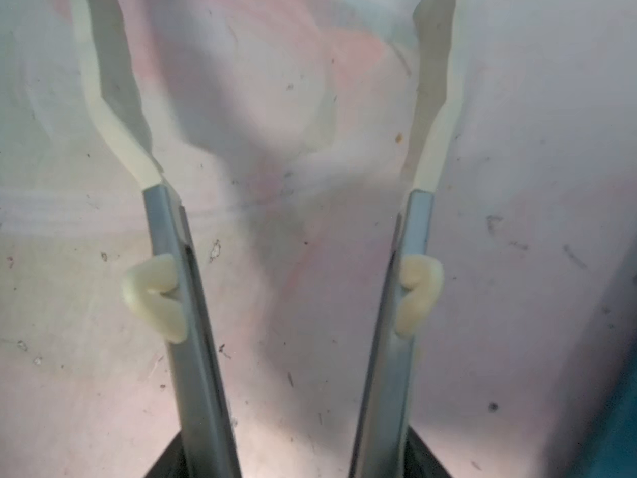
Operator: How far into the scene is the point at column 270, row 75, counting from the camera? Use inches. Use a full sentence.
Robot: Along the camera's viewing axis, the point at column 270, row 75 is 5.6 in out.
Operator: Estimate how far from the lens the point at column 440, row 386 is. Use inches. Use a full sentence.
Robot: In camera coordinates, the point at column 440, row 386 has a depth of 5.0 in.
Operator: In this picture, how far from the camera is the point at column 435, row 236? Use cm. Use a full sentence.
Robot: Relative to the camera, the point at column 435, row 236 sits at a depth of 13.5 cm.
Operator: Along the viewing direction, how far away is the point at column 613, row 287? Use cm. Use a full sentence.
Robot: Along the camera's viewing axis, the point at column 613, row 287 is 13.2 cm out.
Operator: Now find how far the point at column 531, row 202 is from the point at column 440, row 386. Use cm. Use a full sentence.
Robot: Between the point at column 440, row 386 and the point at column 531, row 202, the distance is 7.2 cm.
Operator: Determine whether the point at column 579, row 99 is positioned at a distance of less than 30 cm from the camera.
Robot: Yes.
